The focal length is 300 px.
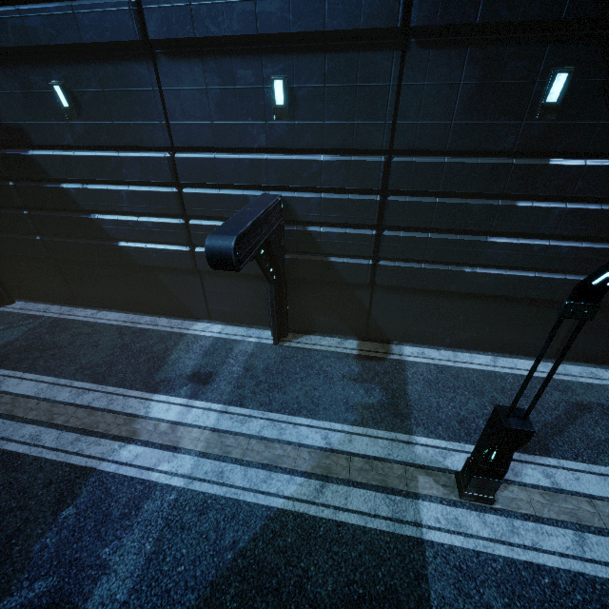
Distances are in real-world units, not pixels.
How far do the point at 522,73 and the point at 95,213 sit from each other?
1237 centimetres

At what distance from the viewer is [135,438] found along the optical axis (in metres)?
7.66

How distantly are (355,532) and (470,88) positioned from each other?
379 inches

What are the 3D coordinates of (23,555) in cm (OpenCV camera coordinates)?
(-524, 467, 568)

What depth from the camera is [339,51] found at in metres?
6.81

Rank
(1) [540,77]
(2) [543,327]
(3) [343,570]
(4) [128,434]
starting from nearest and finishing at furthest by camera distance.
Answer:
(3) [343,570] → (1) [540,77] → (4) [128,434] → (2) [543,327]

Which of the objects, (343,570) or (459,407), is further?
(459,407)

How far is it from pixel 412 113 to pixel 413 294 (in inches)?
194

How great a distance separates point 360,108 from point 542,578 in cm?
1010

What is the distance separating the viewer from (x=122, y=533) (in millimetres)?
5957

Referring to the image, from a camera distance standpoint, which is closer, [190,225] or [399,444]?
[399,444]

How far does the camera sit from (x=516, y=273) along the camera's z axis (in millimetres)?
8477

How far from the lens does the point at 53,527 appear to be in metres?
6.05

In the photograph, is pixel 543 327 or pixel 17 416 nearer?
pixel 17 416

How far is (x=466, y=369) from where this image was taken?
378 inches

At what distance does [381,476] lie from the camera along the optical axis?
6.82 metres

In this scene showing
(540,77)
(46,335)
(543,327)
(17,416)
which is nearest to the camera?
(540,77)

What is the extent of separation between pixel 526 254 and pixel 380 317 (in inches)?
173

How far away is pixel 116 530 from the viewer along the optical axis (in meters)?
6.00

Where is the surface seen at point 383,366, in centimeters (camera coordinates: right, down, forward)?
(251, 199, 973)

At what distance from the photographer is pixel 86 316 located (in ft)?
40.1

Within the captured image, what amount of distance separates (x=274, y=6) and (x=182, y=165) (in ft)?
14.1

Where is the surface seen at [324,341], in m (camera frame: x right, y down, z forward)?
(0.73, 1.30, 10.82)
